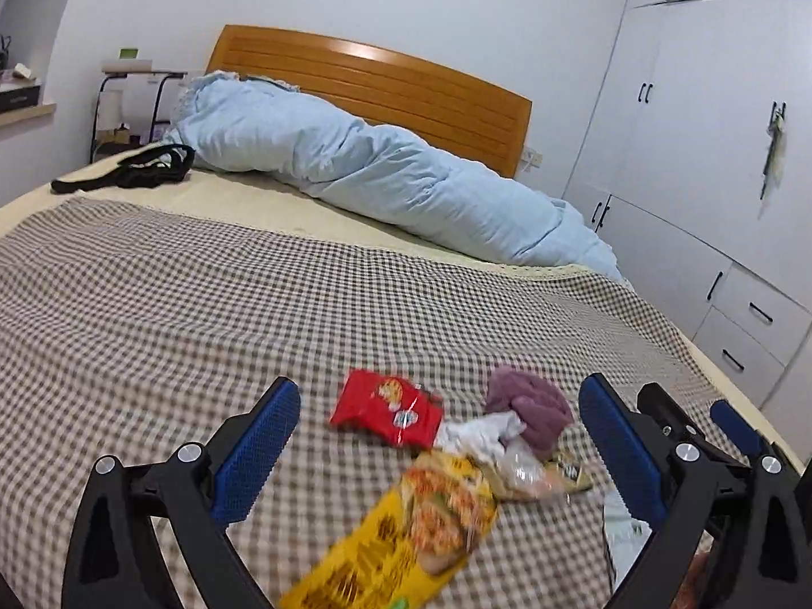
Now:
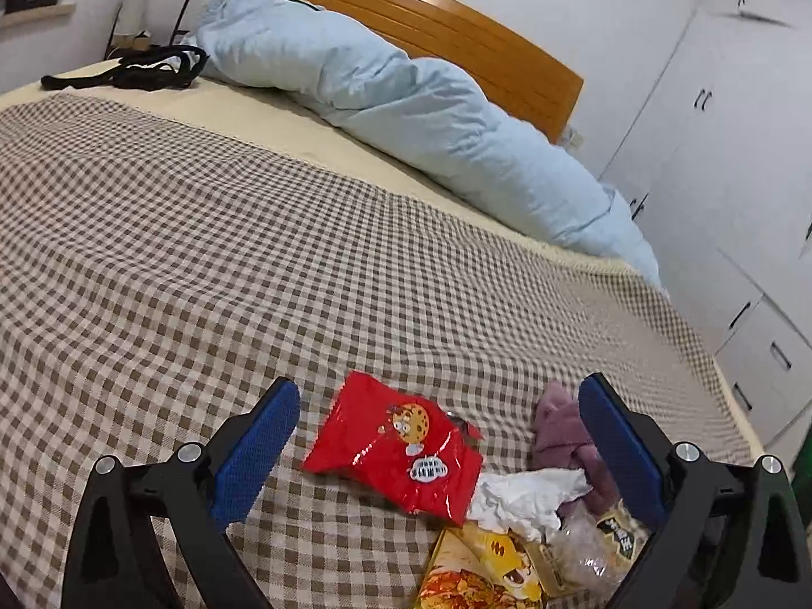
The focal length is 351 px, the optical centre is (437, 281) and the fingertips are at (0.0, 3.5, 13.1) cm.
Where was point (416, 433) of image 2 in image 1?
[394, 396]
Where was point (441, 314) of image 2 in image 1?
[412, 331]
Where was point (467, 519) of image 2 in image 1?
[434, 446]
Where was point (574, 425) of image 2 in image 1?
[509, 384]
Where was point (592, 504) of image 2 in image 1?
[530, 439]
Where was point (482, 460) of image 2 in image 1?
[445, 414]
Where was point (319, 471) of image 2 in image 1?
[338, 424]
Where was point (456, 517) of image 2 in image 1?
[425, 444]
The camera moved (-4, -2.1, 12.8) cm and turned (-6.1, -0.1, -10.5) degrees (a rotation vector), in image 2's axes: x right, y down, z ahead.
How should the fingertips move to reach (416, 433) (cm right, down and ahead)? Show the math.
In image 1: (394, 396)
Lens distortion: small
Corrected for the turn = (394, 396) rotated by (6.1, 0.1, 10.5) degrees = (379, 347)
Disparity in y = 347 - 433 = -86 px
Pixels from centre = 347 - 281 = 66 px
Depth = (focal length · move down - pixels from centre · move ahead) / disparity = (351 · (-2.1) - 66 · 12.8) / (-86) = (-737.1 - 844.8) / (-86) = -1581.9 / (-86) = 18.4 cm
Right of the camera ≈ -1.2 cm
Down from the camera ≈ 8.5 cm
Offset = (right, down, depth) - fingertips = (-1.2, 8.5, 18.4) - (0.0, 3.5, 13.1) = (-1.2, 5.0, 5.3) cm
Between the fingers? no
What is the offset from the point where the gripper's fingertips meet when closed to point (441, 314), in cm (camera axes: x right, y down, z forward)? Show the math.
In image 1: (412, 331)
Lens distortion: small
Corrected for the turn = (412, 331) rotated by (6.1, 0.1, 10.5) degrees = (408, 288)
Disparity in x = 408 - 441 = -33 px
Pixels from centre = 408 - 437 = -29 px
Depth = (focal length · move right - pixels from centre · move ahead) / disparity = (351 · (-4) - (-29) · 12.8) / (-33) = (-1404 - (-371.2)) / (-33) = -1032.8 / (-33) = 31.3 cm
Right of the camera = (x - centre x) · depth / focal length = (441 - 437) · 31.3 / 351 = 0.4 cm
Down from the camera = (y - centre y) · depth / focal length = (314 - 281) · 31.3 / 351 = 2.9 cm
Offset = (right, down, depth) - fingertips = (0.4, 2.9, 31.3) - (0.0, 3.5, 13.1) = (0.4, -0.6, 18.2) cm
Between the fingers? no
